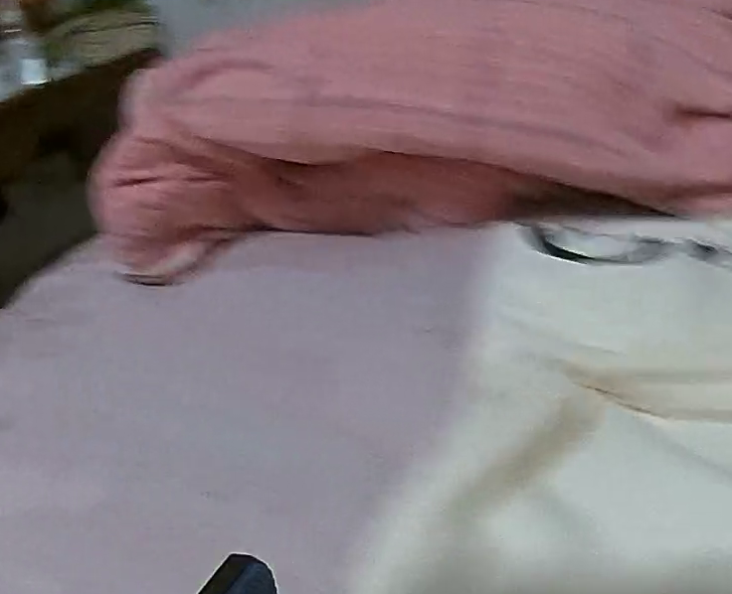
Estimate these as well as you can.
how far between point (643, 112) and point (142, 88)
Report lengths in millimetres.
Around 448 millimetres.
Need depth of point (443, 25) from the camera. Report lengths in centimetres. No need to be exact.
Around 40 centimetres.
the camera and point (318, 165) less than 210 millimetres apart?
No.
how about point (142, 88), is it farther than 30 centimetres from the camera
Yes.
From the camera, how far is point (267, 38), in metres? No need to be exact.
Around 0.45 metres.
